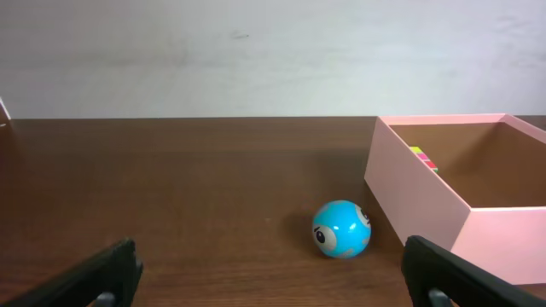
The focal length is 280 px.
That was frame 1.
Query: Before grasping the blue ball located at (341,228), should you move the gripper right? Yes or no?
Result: Yes.
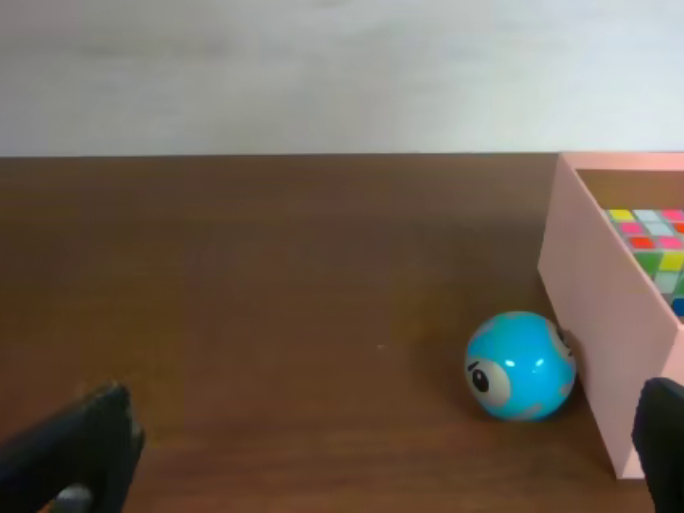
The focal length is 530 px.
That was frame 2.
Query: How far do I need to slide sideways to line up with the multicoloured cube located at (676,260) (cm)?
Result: 19.0 cm right.
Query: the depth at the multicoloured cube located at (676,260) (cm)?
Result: 34.6 cm.
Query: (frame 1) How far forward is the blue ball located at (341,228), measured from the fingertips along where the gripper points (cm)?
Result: 13.5 cm.
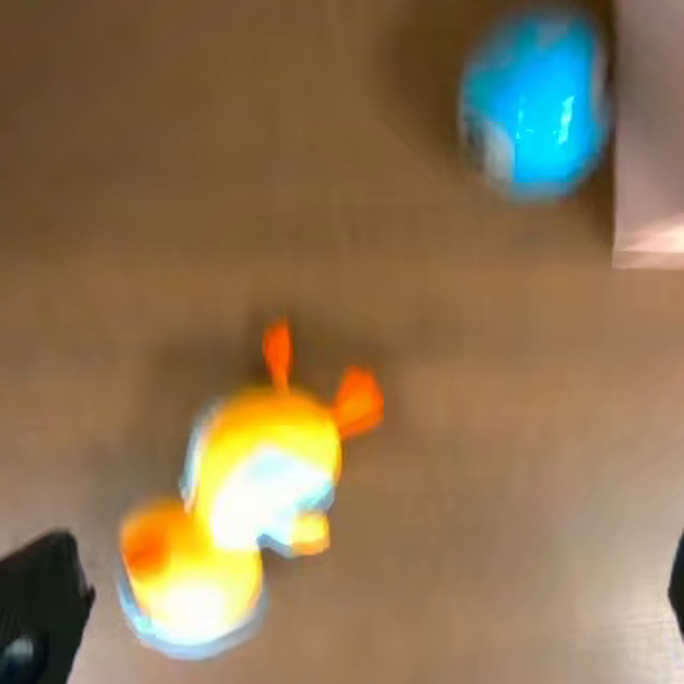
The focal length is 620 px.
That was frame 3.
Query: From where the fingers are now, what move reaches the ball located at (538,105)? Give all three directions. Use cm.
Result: 5.5 cm right, 5.2 cm up and 16.2 cm forward.
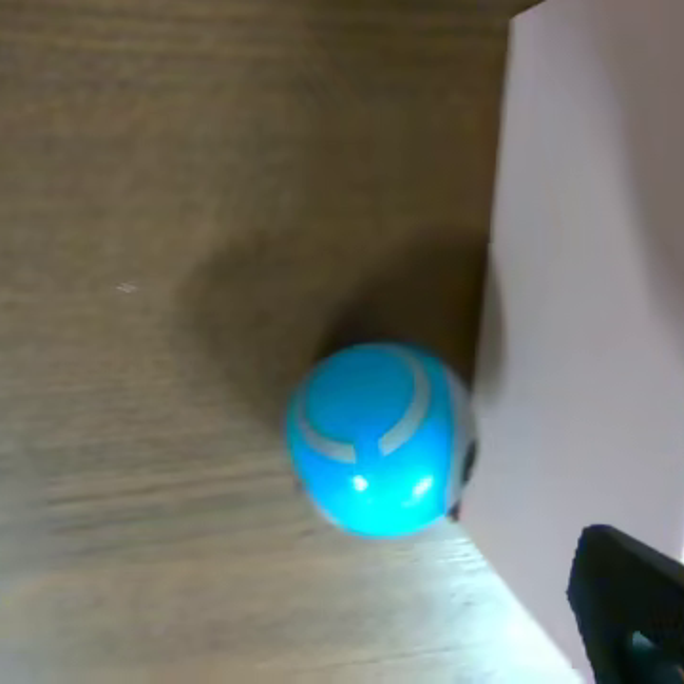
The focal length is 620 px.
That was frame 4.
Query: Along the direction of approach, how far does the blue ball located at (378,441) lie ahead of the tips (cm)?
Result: 7.0 cm.
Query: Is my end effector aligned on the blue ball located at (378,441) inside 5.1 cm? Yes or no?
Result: Yes.
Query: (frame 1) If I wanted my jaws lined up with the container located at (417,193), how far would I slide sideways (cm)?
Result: 15.0 cm right.
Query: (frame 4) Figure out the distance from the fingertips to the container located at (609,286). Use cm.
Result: 11.1 cm.
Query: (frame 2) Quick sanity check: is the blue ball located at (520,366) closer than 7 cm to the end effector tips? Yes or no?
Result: No.
